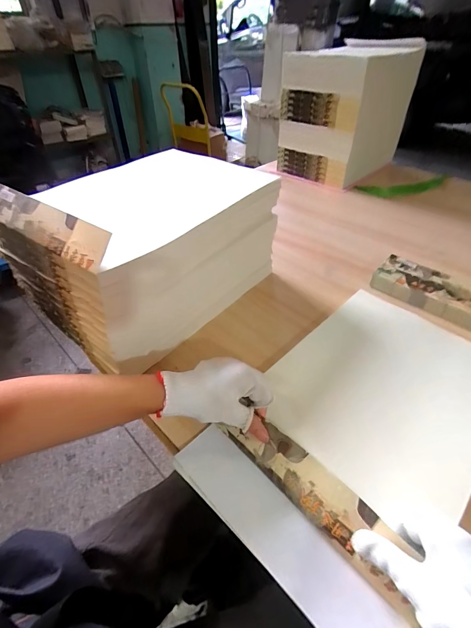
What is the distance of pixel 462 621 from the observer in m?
0.20

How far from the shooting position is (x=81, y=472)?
1.15m

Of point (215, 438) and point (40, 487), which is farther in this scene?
point (40, 487)

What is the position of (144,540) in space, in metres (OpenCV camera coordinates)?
(-0.125, 0.311, 0.423)

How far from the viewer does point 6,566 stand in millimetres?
379

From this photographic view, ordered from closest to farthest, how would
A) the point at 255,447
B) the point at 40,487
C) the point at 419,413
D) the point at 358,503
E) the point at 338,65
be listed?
the point at 358,503, the point at 255,447, the point at 419,413, the point at 338,65, the point at 40,487

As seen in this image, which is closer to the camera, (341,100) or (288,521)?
(288,521)

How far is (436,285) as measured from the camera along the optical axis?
574mm

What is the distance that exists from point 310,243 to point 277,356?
1.206 feet

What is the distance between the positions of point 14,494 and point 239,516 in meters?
1.17

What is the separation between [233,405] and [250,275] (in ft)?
1.01

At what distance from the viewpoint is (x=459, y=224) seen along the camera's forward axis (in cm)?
83.3

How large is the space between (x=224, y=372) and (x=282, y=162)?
0.95 meters

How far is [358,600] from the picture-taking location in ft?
0.92

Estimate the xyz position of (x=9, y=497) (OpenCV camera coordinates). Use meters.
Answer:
(-0.794, 0.646, 1.087)

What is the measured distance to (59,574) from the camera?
38.0 cm

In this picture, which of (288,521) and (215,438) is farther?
(215,438)

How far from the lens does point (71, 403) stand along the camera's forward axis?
0.32 m

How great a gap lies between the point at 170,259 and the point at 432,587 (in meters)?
0.39

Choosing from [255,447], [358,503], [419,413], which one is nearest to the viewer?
[358,503]

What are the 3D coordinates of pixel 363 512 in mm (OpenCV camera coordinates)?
(124, 193, 299)

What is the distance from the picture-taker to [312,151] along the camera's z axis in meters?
1.00

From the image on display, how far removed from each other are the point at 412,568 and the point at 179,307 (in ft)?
1.25
